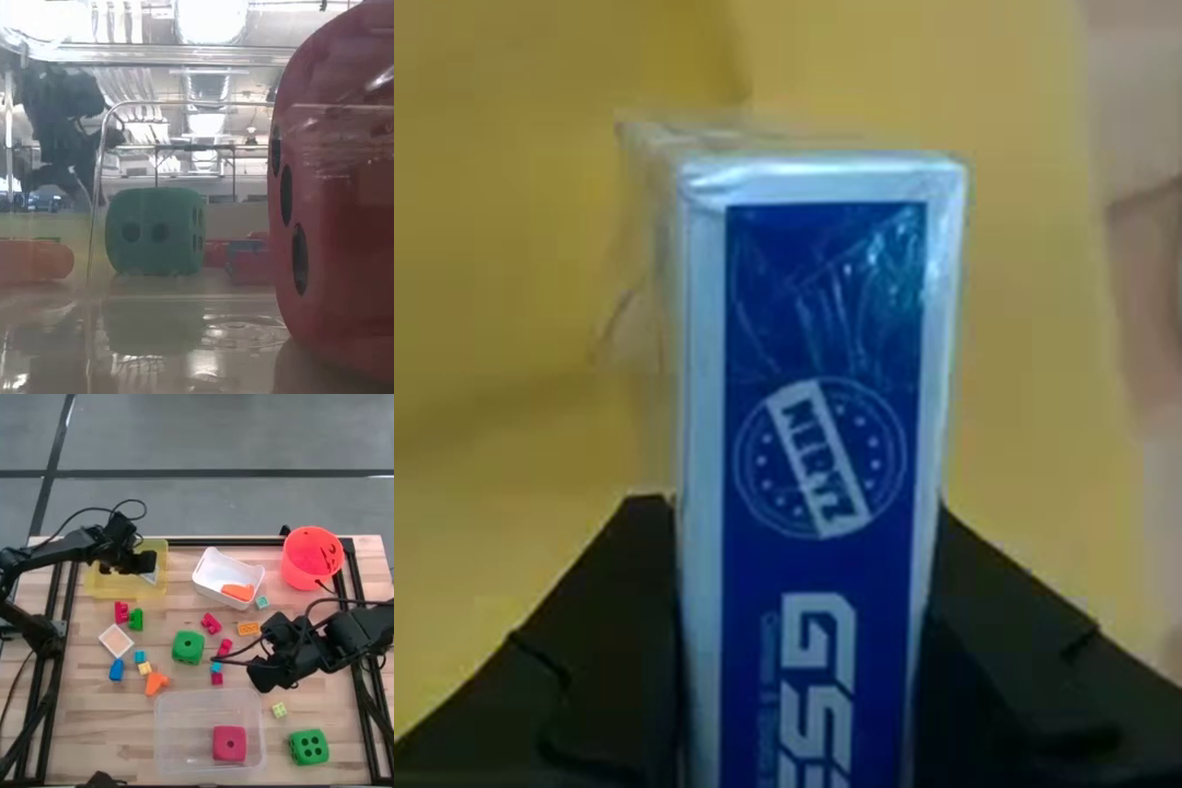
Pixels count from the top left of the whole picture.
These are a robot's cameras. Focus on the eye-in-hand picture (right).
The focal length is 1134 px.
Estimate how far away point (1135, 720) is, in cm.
6.3
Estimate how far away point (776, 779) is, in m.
0.074
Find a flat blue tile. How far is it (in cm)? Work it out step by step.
Pixel: (817, 367)
Endpoints: (678, 553), (932, 553)
Size in the image = 932 - 678 = 254 px
True size ≈ 1.6 cm
Depth = focal length · true size / size in the image = 1134 · 1.6 / 254 = 7.1 cm
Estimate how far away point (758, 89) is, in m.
0.195
